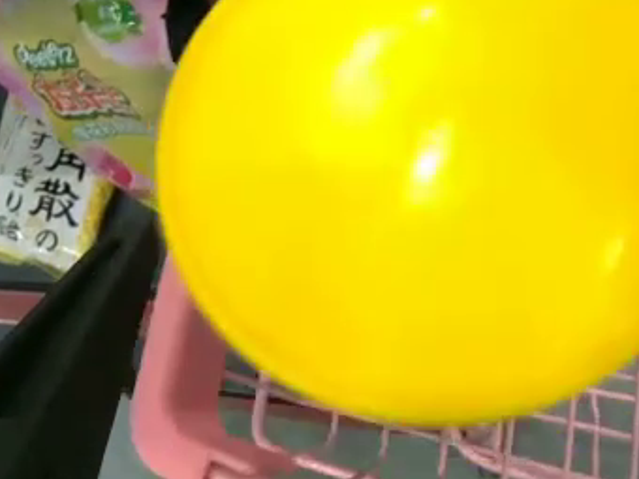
Guess how far point (361,248) is from the lens.
A) 11.4 cm B) 19.4 cm C) 32.9 cm D) 6.7 cm
Answer: D) 6.7 cm
Along the viewing direction, how far away is point (38,104)?
A) 176.0 cm B) 379.4 cm C) 81.7 cm D) 37.9 cm
Answer: D) 37.9 cm
For point (57,74) and point (21,342), whose distance to the camera is larger?
A) point (57,74) B) point (21,342)
Answer: A) point (57,74)
distance point (361,248) and point (38,104)
A) 36.6 cm B) 22.5 cm
Answer: A) 36.6 cm
Would you say point (14,273) is behind point (243,186), depth-wise, from the camera's view?
A) No B) Yes
Answer: B) Yes
